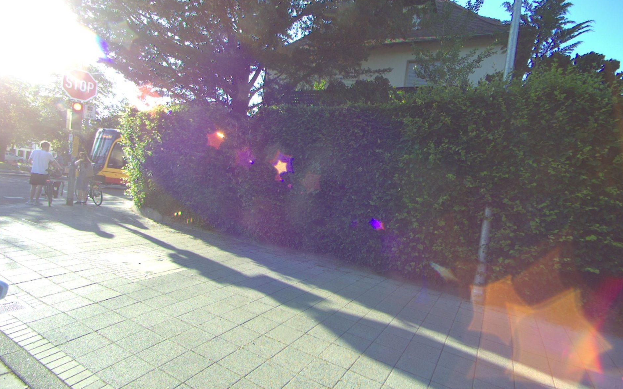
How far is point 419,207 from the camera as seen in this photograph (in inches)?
199

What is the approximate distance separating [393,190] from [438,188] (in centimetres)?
71

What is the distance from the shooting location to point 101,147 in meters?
18.2

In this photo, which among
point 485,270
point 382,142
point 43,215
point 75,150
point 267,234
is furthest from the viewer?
point 75,150

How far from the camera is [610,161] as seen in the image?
163 inches

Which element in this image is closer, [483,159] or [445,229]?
[483,159]

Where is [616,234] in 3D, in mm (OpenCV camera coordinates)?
(3765, 471, 3973)

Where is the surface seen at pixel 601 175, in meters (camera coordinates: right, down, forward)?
(3.68, -0.24, 4.10)

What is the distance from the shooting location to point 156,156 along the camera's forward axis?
8.18 meters

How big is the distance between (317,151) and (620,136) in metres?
4.21

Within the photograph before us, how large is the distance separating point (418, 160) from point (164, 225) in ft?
21.3

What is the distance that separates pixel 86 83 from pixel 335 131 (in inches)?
346

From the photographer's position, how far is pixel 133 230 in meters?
7.31

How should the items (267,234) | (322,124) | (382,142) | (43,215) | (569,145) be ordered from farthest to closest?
(43,215), (267,234), (322,124), (382,142), (569,145)

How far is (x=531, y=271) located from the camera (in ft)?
14.7

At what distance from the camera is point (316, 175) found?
20.0 feet

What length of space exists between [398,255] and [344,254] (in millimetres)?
1003

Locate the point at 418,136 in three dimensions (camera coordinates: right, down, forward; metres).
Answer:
(1.68, -0.87, 5.09)

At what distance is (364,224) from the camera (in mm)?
5687

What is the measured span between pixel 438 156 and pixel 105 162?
1926 centimetres

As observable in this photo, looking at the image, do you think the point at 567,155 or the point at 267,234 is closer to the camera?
the point at 567,155

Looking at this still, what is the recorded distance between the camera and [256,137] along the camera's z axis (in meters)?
6.76

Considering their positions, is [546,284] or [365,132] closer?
[546,284]
